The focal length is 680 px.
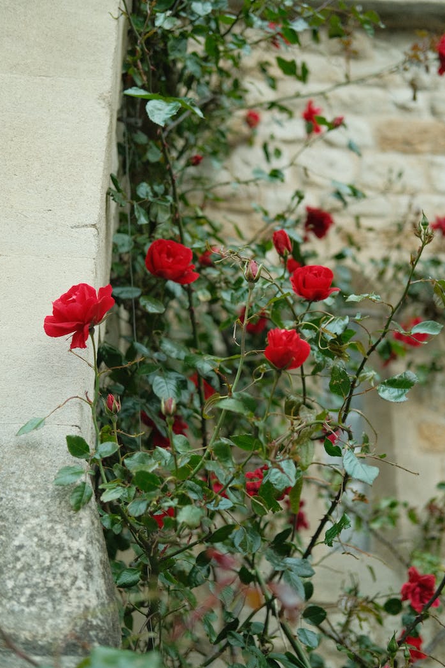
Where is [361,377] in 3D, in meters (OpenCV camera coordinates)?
(0.23, 0.07, 1.12)

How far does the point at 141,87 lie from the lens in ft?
5.14

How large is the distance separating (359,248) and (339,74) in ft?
2.77

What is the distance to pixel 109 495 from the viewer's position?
2.96 ft

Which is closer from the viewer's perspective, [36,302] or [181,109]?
[36,302]

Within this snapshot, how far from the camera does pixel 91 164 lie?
45.2 inches

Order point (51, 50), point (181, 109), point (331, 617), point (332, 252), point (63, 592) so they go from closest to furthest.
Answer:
point (63, 592)
point (51, 50)
point (181, 109)
point (331, 617)
point (332, 252)

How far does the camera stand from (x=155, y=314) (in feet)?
5.08

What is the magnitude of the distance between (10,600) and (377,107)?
8.29 feet

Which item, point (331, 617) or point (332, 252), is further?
point (332, 252)

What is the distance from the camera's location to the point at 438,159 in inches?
109

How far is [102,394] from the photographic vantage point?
1338 millimetres

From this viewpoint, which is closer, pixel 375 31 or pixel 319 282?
pixel 319 282

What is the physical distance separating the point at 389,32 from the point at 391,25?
0.03m

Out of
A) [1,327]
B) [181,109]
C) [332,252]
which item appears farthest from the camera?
[332,252]

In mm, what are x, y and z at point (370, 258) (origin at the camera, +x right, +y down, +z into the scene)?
(558, -285, 2549)

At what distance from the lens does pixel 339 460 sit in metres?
2.68

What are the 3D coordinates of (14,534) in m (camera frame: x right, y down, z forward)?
(-0.26, 0.25, 0.86)

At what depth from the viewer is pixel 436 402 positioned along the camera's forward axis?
249 cm

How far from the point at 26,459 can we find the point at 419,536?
68.5 inches

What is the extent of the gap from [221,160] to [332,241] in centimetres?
56

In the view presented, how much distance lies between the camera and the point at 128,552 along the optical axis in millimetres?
2119

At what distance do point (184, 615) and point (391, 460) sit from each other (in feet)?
4.49
